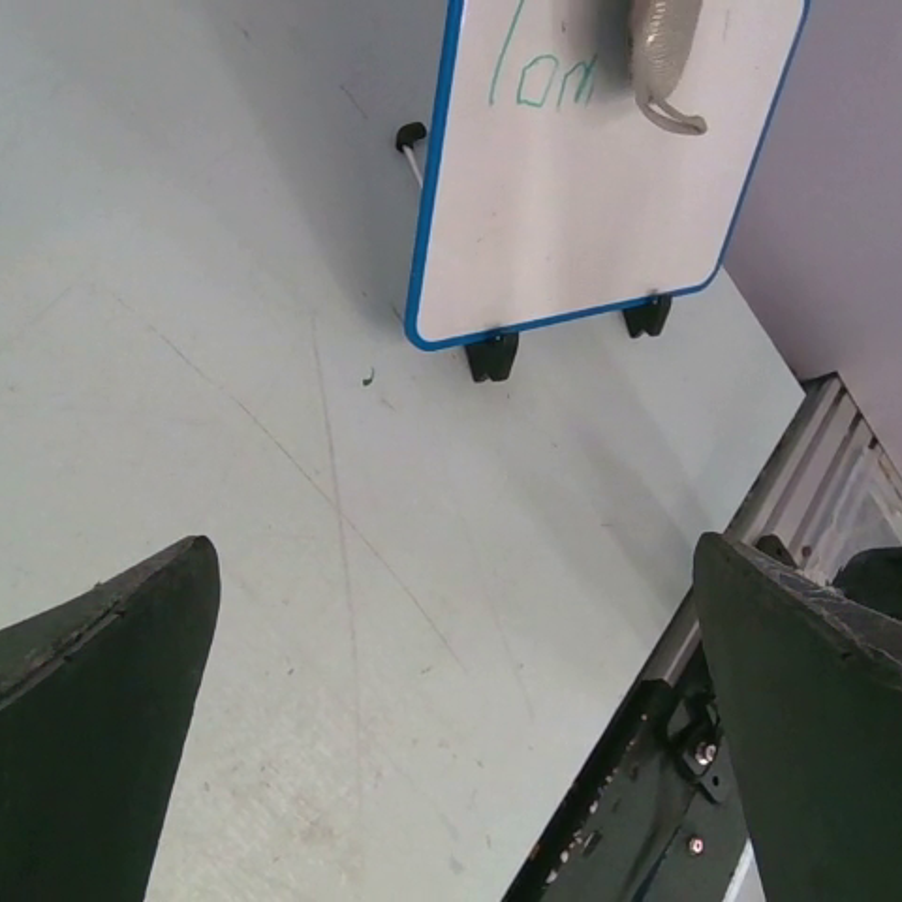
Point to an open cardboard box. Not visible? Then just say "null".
null
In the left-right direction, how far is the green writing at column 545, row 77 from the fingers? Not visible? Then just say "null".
43 mm right
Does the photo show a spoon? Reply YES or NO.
NO
